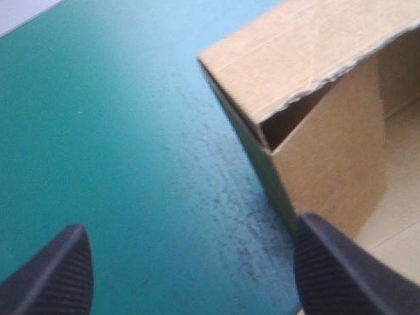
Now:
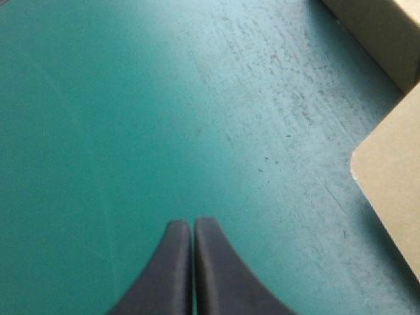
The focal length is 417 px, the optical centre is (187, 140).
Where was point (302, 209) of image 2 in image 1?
out of view
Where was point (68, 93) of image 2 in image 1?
[0, 223]
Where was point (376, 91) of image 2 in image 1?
hidden
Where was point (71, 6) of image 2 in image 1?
out of view
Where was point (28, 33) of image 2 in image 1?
out of view
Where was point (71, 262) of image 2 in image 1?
out of view
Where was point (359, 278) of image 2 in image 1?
out of view
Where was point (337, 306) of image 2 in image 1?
out of view
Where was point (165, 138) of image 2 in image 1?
[109, 290]
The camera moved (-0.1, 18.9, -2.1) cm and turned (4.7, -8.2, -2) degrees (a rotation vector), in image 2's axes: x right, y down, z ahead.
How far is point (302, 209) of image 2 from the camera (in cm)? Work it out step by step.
Same point in image 1: out of view, so can't triangulate
Depth by eye ≈ 36.4 cm
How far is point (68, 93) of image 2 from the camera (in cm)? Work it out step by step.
Same point in image 1: (0, 223)
Lens distortion: small
Without the rotation = (0, 223) rotated by (-4.7, 8.2, 2) degrees = (62, 249)
Parallax in y = 249 − 93 = 156 px
Pixels from centre = 249 − 140 = 109 px
Depth = (focal length × move down − pixels from centre × move ahead) / parallax = (417 × 18.9 − 109 × (-2.1)) / 156 = (7881.3 − (-228.9)) / 156 = 8110.2 / 156 = 52.0 cm
